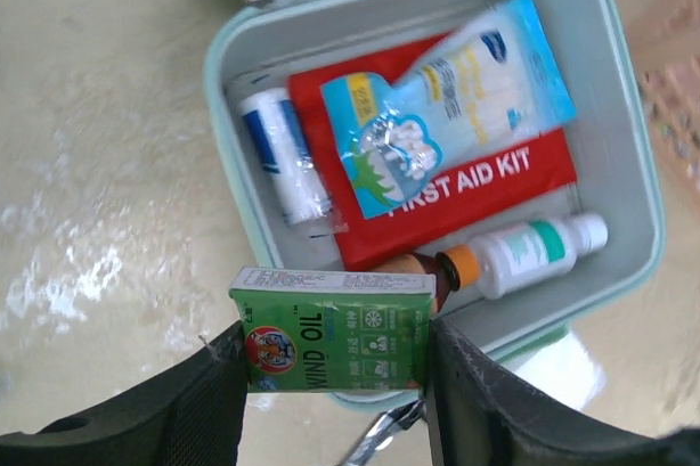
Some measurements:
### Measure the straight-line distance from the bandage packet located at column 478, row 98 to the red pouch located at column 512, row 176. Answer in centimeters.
The distance is about 6.2 cm.

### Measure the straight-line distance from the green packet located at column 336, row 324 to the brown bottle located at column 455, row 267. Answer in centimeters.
The distance is about 20.8 cm.

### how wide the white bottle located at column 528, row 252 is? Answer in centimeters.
Maybe 3.9 cm.

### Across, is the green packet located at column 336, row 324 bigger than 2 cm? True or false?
True.

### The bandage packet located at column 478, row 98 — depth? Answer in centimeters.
Roughly 32.8 cm.

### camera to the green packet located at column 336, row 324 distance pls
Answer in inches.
It's about 5.1 in away.

